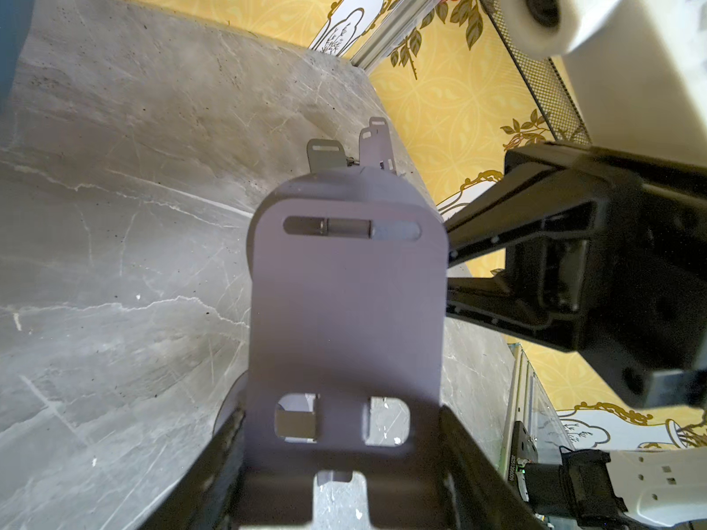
Give the 3D distance separating the surface at (305, 149) and the surface at (225, 23). About 7.8 inches
Find the depth of the surface at (421, 238). About 3.1 inches
Please tell me the depth of the surface at (305, 149) as seen from the camera. About 15.7 inches
Need to know if the surface at (58, 331) is further from the camera than the surface at (506, 225). Yes
How far would I have to move to get from the surface at (48, 388) to the surface at (421, 238) in a straight line? About 8.3 inches
Give an estimate of the distance between the surface at (58, 331) and the surface at (506, 225). About 9.4 inches
How far from the camera would you say the surface at (225, 23) is? About 15.3 inches
Give me the depth of the surface at (48, 388). About 6.0 inches
